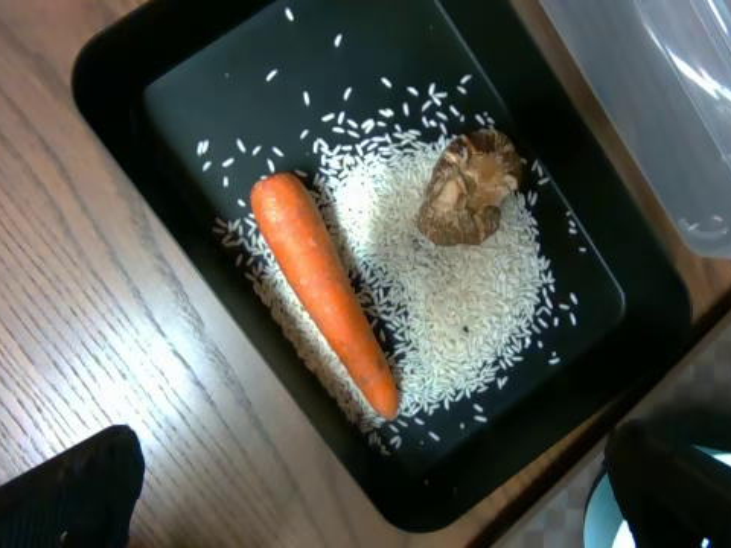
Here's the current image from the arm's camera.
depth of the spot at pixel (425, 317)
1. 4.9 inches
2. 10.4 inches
2
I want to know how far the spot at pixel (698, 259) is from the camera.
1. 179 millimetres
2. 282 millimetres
2
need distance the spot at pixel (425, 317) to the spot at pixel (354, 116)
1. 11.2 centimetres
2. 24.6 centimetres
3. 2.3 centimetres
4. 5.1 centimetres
1
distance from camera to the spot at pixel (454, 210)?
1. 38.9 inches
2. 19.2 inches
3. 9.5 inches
3
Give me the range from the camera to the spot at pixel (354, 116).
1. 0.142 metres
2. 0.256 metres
2
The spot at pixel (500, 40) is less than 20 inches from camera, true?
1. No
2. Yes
2
